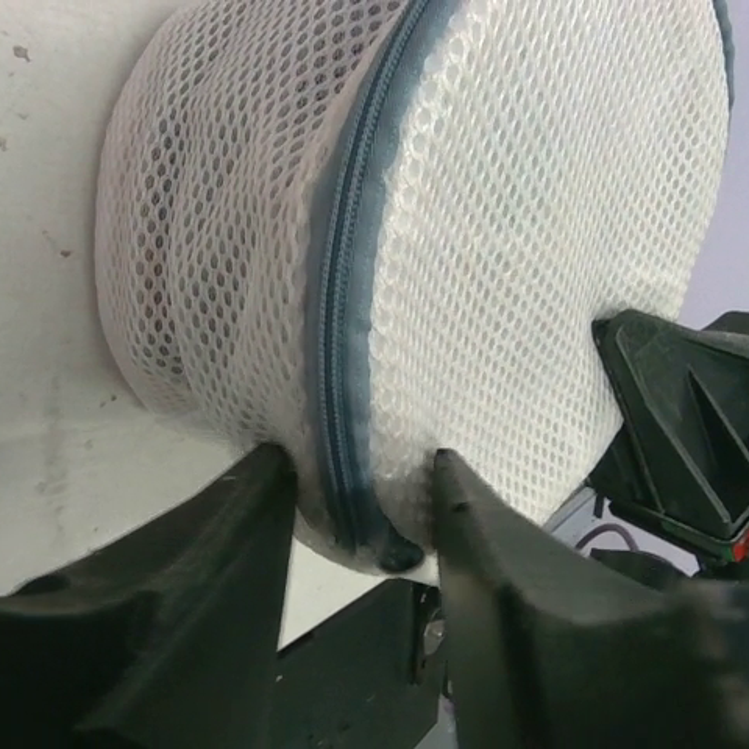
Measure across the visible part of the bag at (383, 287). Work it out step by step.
Real size ≈ 18.3 cm
Edge pixels: (97, 287), (685, 287)
Apparent size = 685 − 97 = 588 px
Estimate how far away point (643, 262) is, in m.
0.20
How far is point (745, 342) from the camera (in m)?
0.24
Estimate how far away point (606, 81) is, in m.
0.16
